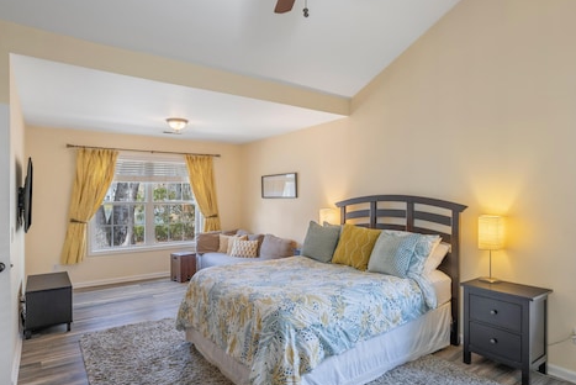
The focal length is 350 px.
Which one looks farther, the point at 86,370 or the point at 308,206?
the point at 308,206

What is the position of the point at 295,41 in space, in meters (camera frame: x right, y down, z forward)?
(0.07, -1.43, 3.39)

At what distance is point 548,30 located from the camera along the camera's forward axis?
2.85 metres

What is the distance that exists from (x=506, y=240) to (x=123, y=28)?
3.68 metres

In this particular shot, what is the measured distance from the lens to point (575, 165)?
2.69 m

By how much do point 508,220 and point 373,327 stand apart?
1588mm

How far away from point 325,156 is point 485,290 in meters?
2.79

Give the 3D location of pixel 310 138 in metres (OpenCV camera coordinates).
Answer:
(0.34, -0.80, 5.33)

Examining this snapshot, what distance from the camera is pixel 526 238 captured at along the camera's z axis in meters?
2.97

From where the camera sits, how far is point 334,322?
2.39 metres

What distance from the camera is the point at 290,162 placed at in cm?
572

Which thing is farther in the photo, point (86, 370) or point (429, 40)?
point (429, 40)

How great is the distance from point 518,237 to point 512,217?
0.57 ft

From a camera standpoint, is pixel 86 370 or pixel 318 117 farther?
pixel 318 117

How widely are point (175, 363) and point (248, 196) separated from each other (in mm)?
4126

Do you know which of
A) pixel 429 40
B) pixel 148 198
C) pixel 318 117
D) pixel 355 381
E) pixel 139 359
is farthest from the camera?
pixel 148 198

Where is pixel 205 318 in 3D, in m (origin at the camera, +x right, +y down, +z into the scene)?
(-0.69, 1.06, 2.93)

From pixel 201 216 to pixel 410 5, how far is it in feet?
16.2

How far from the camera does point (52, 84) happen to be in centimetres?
328

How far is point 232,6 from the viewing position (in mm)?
2918

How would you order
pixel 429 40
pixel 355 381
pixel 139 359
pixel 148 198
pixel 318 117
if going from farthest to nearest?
pixel 148 198 > pixel 318 117 > pixel 429 40 > pixel 139 359 > pixel 355 381

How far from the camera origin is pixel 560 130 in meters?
2.78

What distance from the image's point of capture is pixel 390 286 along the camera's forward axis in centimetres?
288
